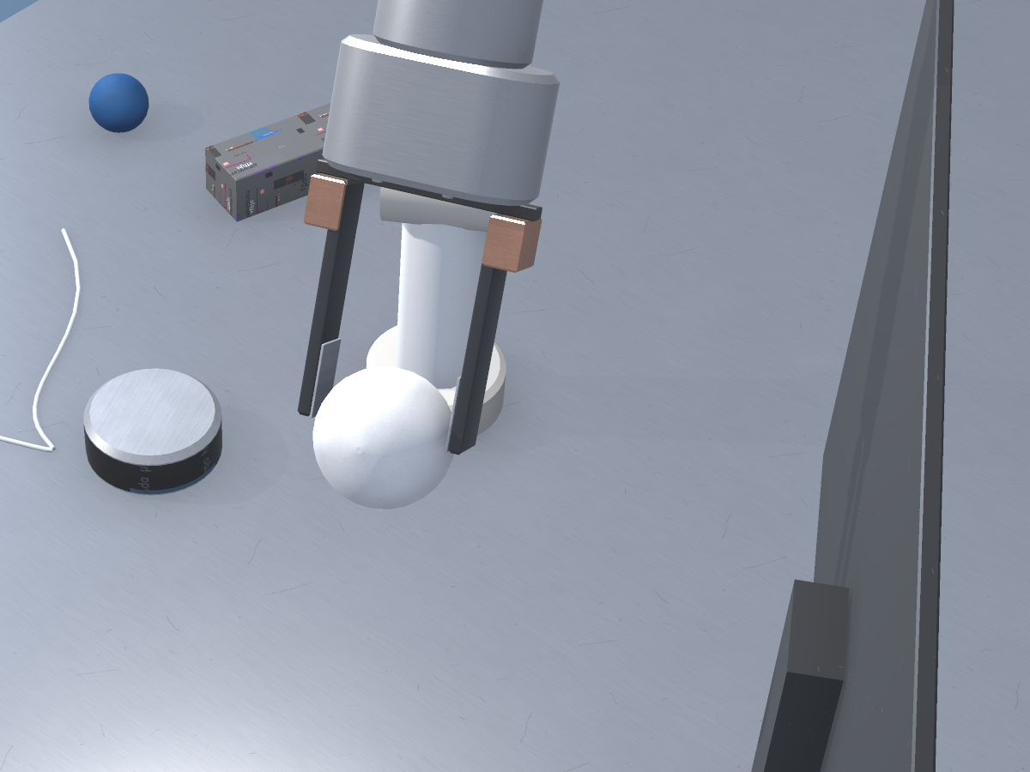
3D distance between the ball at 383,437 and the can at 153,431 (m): 0.42
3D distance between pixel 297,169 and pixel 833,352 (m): 0.39
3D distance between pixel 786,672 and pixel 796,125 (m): 0.82
